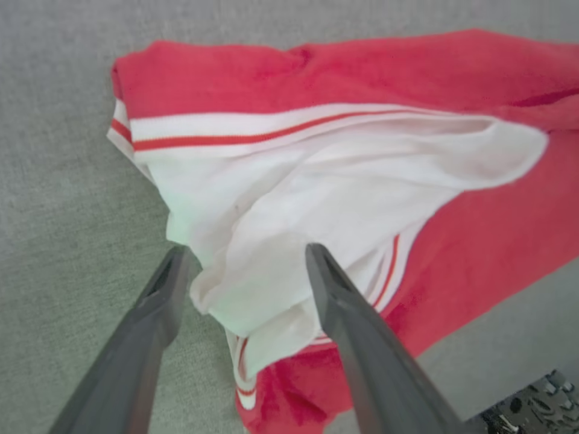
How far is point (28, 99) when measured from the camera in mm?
109

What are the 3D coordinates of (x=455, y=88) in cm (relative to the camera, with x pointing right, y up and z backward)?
(9.8, 7.7, -18.4)

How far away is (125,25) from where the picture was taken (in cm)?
12.3

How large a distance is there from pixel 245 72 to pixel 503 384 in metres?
0.264

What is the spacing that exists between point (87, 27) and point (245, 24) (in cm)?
7.7

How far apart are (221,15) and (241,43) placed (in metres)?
0.017

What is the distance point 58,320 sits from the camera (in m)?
0.117

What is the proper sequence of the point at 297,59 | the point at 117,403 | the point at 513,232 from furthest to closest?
the point at 513,232 → the point at 297,59 → the point at 117,403

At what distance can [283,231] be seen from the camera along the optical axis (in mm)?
137

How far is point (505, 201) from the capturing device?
0.202m

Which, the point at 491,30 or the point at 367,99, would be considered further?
the point at 491,30

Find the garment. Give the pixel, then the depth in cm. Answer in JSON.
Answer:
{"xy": [468, 242], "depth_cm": 19.4}

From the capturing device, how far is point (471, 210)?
19.3 cm

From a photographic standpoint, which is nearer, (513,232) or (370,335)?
(370,335)

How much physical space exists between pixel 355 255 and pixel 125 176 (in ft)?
0.385

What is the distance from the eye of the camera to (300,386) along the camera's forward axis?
0.500ft

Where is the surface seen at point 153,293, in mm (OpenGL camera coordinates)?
(-37, -21, -77)

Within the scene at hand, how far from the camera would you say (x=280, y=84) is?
14.3 centimetres
